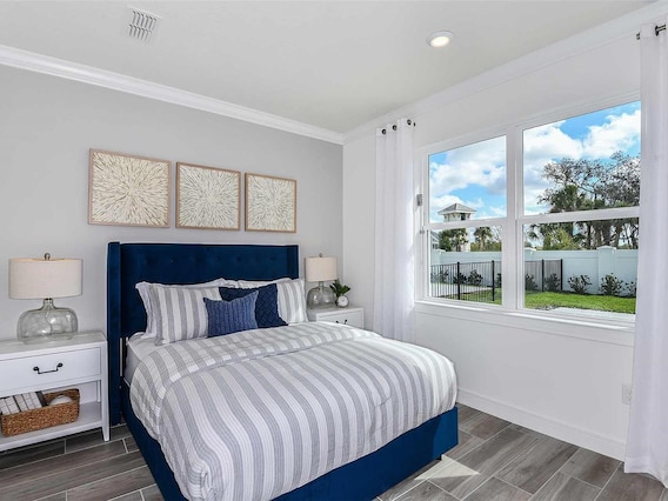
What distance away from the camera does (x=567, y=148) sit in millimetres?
2664

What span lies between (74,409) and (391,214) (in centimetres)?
298

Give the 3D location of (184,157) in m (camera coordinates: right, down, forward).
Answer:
(-1.35, -0.84, 3.36)

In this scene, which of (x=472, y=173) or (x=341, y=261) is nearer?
(x=472, y=173)

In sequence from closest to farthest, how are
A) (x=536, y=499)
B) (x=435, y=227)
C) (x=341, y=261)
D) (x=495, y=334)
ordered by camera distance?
(x=536, y=499) → (x=495, y=334) → (x=435, y=227) → (x=341, y=261)

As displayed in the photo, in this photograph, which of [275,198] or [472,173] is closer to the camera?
[472,173]

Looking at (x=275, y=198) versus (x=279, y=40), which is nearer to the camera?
(x=279, y=40)

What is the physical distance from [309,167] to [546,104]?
2396 mm

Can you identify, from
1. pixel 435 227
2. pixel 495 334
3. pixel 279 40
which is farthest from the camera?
pixel 435 227

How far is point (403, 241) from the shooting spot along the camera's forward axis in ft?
11.7

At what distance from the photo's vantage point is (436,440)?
2.21 metres

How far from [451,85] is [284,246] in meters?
2.19

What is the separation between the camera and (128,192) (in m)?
3.07

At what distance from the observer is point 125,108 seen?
10.1 ft

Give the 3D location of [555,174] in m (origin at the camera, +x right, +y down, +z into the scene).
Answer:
(1.64, -0.56, 2.72)

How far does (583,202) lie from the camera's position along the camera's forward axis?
8.46 ft

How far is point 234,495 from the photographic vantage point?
54.1 inches

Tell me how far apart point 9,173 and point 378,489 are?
3156 mm

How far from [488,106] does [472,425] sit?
253 cm

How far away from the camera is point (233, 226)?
3.64 m

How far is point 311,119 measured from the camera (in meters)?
3.96

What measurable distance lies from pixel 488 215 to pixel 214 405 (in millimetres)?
2591

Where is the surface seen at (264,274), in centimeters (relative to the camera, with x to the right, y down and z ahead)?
(-70, 24, 372)
